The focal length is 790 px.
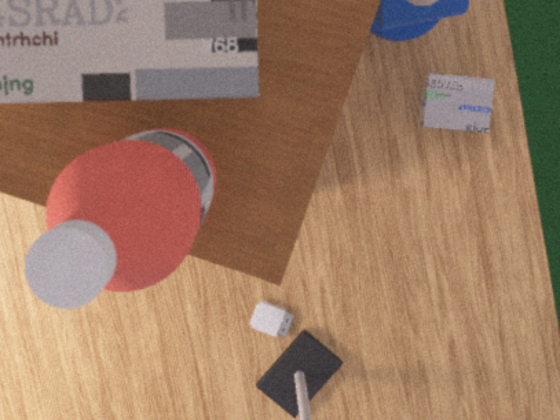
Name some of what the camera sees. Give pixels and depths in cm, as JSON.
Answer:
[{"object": "plug", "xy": [271, 318], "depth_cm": 105.4}, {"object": "box", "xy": [456, 102], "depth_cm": 100.0}, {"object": "bottle", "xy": [121, 218], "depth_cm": 33.8}]

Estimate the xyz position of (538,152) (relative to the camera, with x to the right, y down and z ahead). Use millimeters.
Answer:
(621, -140, 1888)

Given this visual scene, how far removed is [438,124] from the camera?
100.4cm

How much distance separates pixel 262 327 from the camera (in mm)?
1055

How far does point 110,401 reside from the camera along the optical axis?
3.530 feet

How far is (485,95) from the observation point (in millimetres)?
1000

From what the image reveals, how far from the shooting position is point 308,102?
58.1 centimetres

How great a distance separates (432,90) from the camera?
0.997 m

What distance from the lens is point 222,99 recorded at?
1.900 ft

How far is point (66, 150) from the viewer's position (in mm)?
582

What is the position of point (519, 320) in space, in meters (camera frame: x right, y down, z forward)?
(0.323, 0.148, 1.074)
